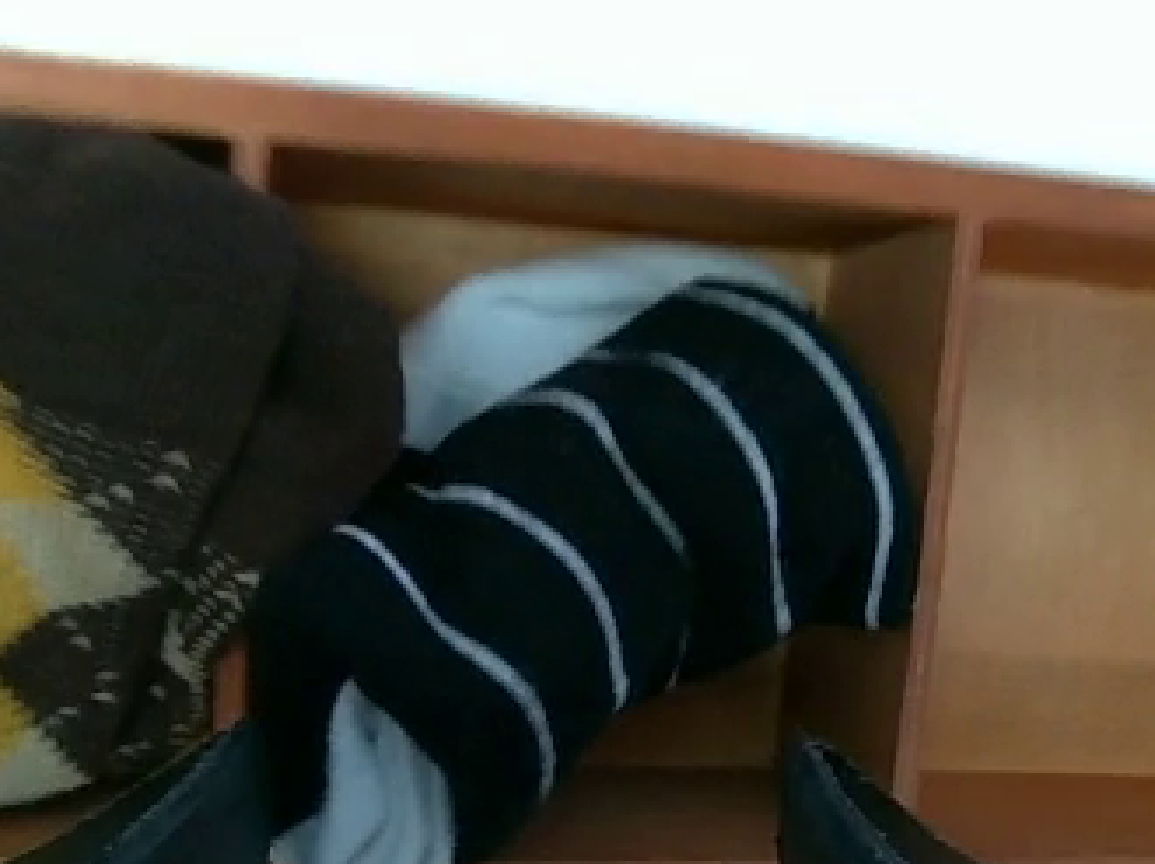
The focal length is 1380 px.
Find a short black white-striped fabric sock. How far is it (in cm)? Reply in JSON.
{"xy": [694, 491], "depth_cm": 16.1}
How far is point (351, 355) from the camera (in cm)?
14.6
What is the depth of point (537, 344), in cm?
17.5
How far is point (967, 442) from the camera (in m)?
0.217
